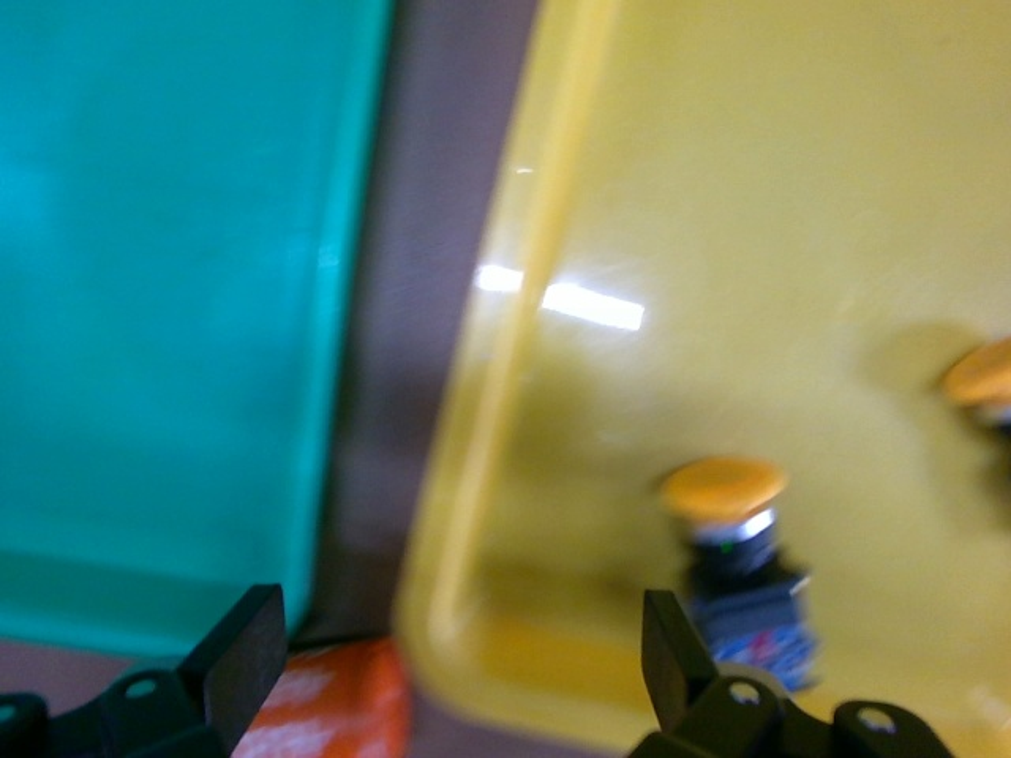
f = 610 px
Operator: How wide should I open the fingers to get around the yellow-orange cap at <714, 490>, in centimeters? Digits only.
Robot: 3.9
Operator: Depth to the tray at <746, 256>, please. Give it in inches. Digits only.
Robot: 8.8
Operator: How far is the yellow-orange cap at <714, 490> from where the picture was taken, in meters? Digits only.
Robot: 0.208
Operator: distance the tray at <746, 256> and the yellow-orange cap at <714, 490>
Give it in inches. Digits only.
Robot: 3.4
